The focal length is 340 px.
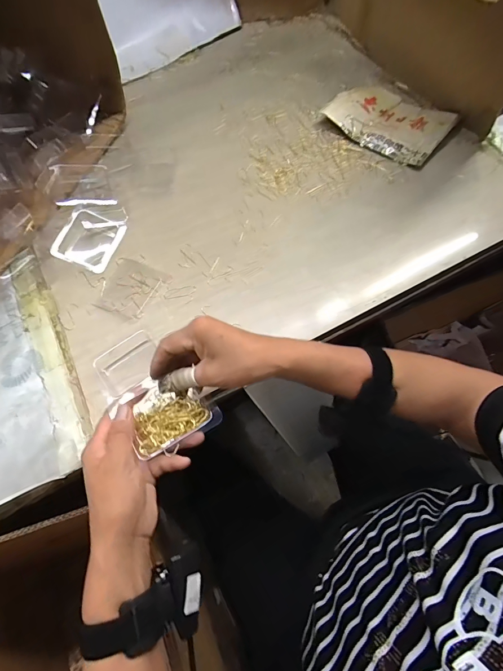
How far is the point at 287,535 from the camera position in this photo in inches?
22.74

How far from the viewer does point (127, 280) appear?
19.50 inches

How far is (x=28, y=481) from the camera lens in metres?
0.385

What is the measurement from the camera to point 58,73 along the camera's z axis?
57.8 cm

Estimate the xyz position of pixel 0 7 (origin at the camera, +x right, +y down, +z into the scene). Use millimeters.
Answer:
(-376, -492, 507)

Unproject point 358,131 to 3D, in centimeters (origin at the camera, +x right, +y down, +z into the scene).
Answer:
(18.7, -35.7, 59.3)

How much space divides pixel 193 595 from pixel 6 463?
0.261m

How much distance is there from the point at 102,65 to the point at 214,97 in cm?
20.2

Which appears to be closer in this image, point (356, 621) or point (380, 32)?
point (356, 621)

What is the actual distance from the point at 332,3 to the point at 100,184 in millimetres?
672

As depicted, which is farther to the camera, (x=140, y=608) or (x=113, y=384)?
(x=113, y=384)

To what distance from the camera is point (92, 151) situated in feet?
1.967

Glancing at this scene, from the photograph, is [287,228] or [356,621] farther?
[287,228]

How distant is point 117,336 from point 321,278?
29.8 centimetres

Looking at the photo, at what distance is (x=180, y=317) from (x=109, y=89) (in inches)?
18.18

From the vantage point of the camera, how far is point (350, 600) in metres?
0.307

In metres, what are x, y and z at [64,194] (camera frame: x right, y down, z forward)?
(-0.313, -0.235, 0.565)

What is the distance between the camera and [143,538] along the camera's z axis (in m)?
0.288

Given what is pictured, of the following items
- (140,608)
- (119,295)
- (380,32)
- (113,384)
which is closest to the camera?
(140,608)

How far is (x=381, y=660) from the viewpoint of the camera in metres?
0.241

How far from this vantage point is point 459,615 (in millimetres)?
228

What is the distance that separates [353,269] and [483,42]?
0.401m

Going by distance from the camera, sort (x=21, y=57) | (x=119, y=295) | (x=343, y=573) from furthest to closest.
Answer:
(x=21, y=57) → (x=119, y=295) → (x=343, y=573)
